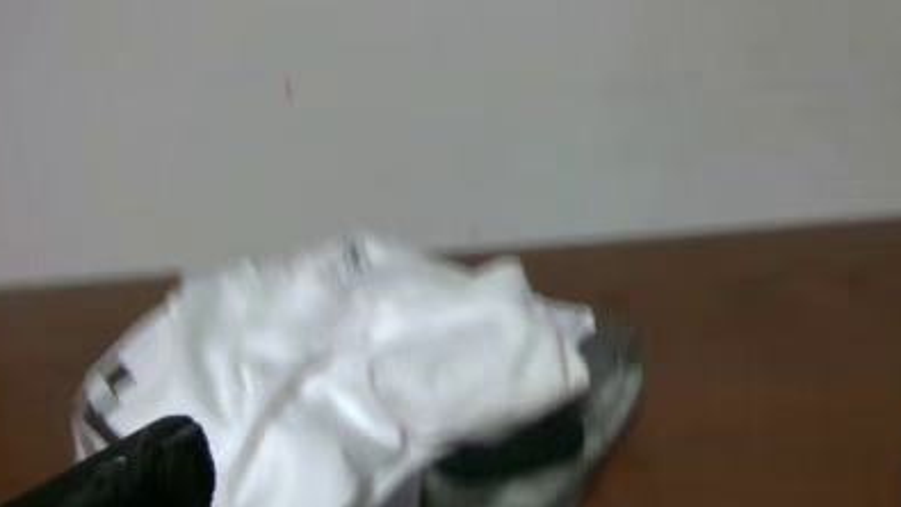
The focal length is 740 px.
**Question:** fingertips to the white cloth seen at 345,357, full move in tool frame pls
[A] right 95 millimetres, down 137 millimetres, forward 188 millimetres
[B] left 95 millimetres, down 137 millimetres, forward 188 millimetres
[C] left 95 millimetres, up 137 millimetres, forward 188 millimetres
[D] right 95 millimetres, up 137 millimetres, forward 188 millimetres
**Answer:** B

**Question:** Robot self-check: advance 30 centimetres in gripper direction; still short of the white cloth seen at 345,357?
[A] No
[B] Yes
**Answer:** A

